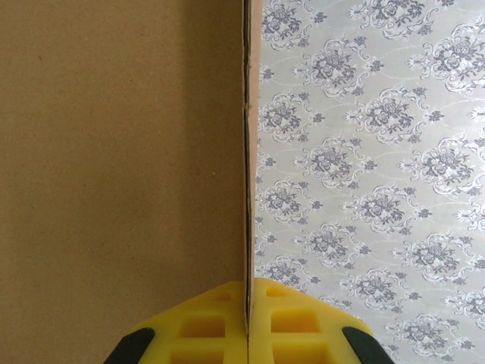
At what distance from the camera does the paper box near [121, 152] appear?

Its depth is about 11.9 cm.

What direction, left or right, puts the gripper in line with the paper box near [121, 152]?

Left!

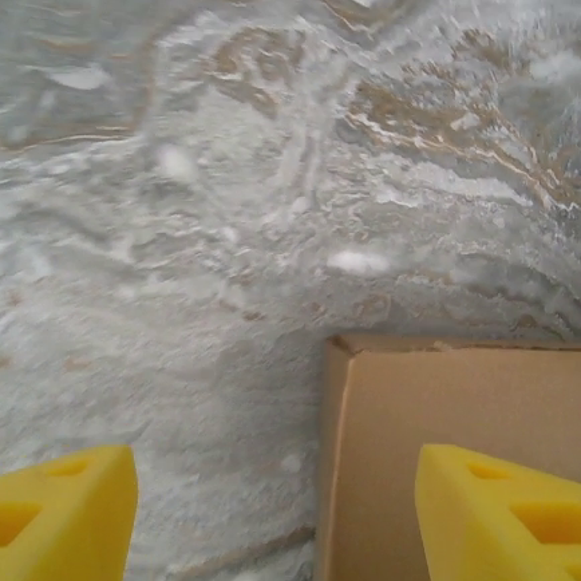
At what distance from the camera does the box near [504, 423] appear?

Its depth is about 27.9 cm.

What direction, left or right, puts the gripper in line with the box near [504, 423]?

Right!

